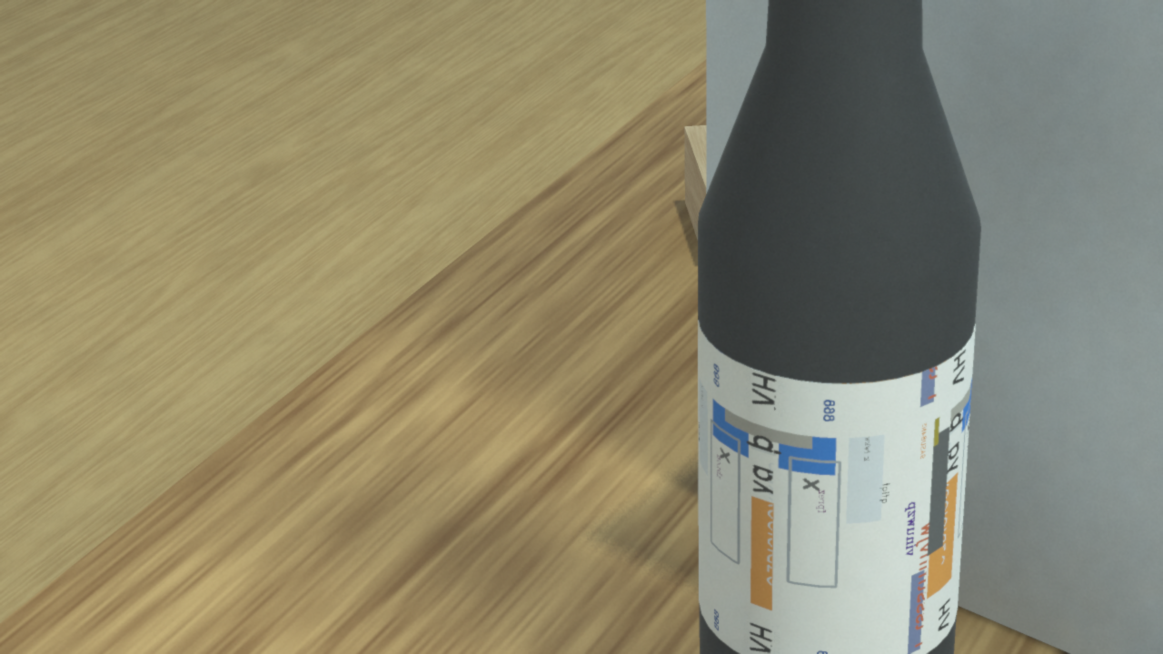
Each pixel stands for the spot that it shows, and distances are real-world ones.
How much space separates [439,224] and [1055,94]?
1707mm

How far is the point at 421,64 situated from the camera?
8.432 feet

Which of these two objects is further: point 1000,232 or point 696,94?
point 696,94

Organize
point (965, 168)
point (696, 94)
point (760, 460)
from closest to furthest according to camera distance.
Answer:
point (760, 460) → point (965, 168) → point (696, 94)

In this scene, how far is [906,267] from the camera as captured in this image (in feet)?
1.445

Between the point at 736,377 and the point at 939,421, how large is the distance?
44mm

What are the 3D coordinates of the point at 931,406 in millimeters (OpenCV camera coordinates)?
(74, 17, 459)

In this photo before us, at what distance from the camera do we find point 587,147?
7.678ft

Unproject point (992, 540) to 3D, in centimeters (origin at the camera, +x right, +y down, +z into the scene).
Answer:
(10.5, 5.5, 55.7)

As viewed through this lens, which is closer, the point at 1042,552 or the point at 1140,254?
the point at 1140,254

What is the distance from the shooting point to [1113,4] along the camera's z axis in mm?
475

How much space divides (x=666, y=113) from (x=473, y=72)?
5.541ft

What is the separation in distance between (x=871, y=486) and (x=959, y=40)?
0.112m

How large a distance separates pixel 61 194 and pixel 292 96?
329 mm

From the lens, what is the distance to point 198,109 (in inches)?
97.10

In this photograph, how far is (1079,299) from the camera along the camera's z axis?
510mm

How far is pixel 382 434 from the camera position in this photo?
2.169 ft

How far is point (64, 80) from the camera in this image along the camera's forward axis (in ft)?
8.389

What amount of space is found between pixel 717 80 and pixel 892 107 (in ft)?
0.420

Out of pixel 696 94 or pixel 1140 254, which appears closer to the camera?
pixel 1140 254

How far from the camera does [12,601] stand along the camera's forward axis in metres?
1.629

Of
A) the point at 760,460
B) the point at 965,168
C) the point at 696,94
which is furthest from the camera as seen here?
the point at 696,94

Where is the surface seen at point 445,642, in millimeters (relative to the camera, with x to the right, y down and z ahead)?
(-35, 82, 568)
